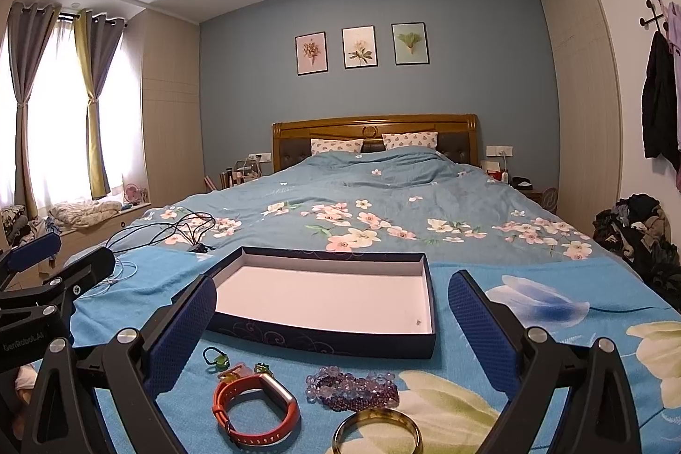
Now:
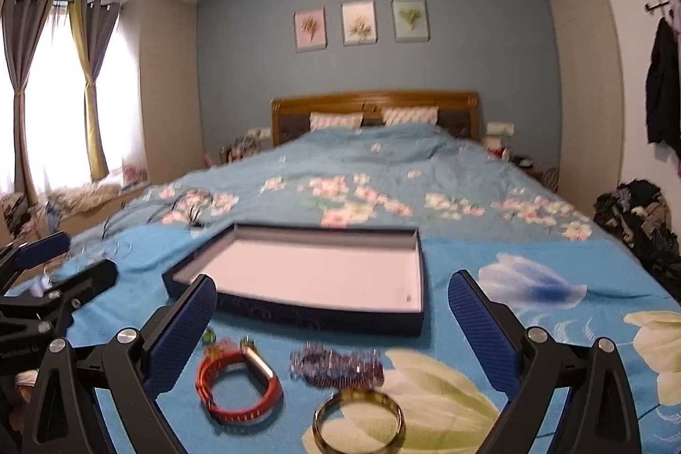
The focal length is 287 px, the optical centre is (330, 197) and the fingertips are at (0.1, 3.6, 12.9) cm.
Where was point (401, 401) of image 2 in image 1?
[417, 420]
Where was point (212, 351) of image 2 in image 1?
[227, 376]
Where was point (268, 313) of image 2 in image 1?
[282, 338]
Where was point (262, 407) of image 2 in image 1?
[282, 430]
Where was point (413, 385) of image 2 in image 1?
[428, 404]
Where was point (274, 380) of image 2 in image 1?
[293, 403]
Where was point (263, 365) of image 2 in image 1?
[280, 388]
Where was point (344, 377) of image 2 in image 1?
[360, 399]
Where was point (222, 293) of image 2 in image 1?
[234, 316]
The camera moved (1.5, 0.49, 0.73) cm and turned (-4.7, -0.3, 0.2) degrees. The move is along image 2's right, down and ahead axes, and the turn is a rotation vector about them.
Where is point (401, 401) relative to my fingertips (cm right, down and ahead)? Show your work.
Same point in image 1: (417, 420)
Lens distortion: too large to triangulate
Depth ≈ 16.4 cm
Right of the camera ≈ 5.1 cm
Down from the camera ≈ 14.7 cm
From the fingertips = (right, down, depth) − fingertips = (5.1, 14.7, 16.4) − (0.1, 3.6, 12.9) = (5.0, 11.1, 3.5) cm
If I closed now, would that point be between the fingertips? no
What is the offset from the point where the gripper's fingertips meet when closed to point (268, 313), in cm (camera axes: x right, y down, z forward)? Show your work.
Same point in image 1: (282, 338)
Lens distortion: large, but it mostly cancels out here
Without the rotation = (282, 338) rotated by (4.7, 0.3, -0.2) degrees = (286, 310)
Parallax in x = 286 − 268 = 18 px
Pixels from centre = 286 − 330 = -44 px
Depth = (focal length × move right − pixels from centre × move ahead) ÷ parallax = (287 × 1.5 − (-44) × 0.73) ÷ 18 = (430.5 − (-32.12)) ÷ 18 = 462.62 ÷ 18 = 25.7 cm
Right of the camera ≈ -6.0 cm
Down from the camera ≈ 11.3 cm
From the fingertips = (right, down, depth) − fingertips = (-6.0, 11.3, 25.7) − (0.1, 3.6, 12.9) = (-6.1, 7.7, 12.8) cm
If I closed now, would that point be between the fingertips? no
